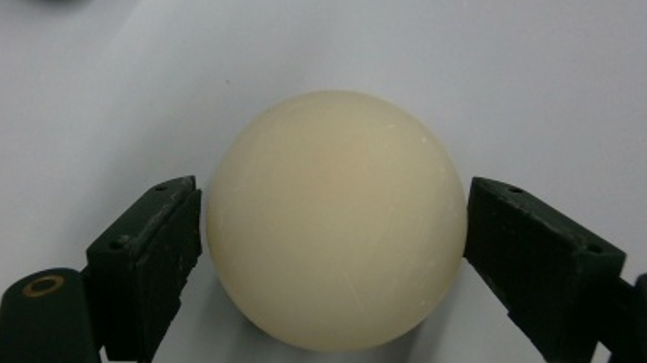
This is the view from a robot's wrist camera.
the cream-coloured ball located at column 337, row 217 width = 5 cm
